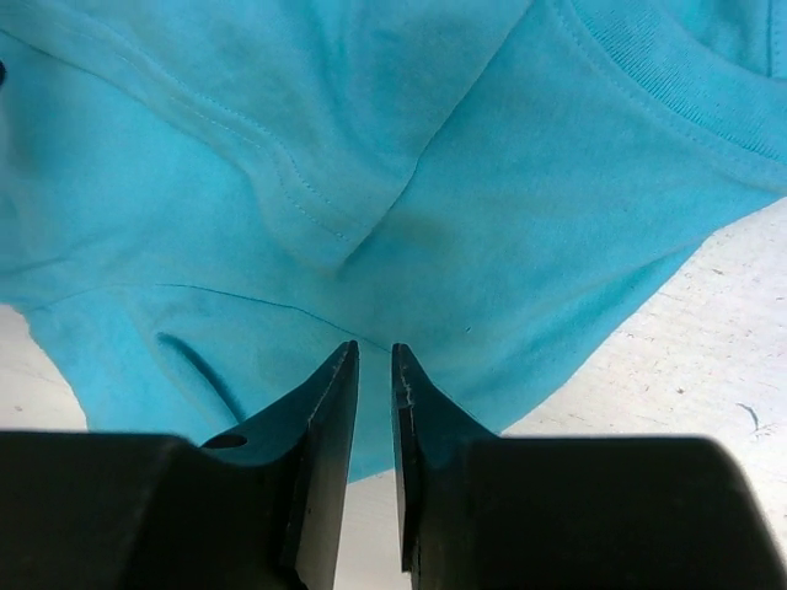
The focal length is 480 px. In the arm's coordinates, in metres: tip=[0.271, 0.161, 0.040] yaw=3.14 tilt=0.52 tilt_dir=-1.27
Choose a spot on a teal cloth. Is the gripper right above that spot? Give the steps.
Teal cloth: pixel (247, 184)
Spot straight below the gripper: (385, 329)
Error right in the image ≈ -0.042 m
Error up in the image ≈ 0.049 m
Image right, in the arm's axes = (cos(yaw), sin(yaw)) = (cos(3.14), sin(3.14)) = (-1.000, 0.002)
Image up, in the arm's axes = (-sin(yaw), cos(yaw)) = (-0.002, -1.000)
Move = error right · image right + error up · image up = -0.042 · (-1.000, 0.002) + 0.049 · (-0.002, -1.000) = (0.042, -0.049) m
New position = tip + move = (0.271, 0.161) + (0.042, -0.049) = (0.313, 0.112) m
Distance to move = √(0.042² + (-0.049)²) = 0.065 m
Lined up (within 0.02 m)? 0.065 ≥ 0.02, so no
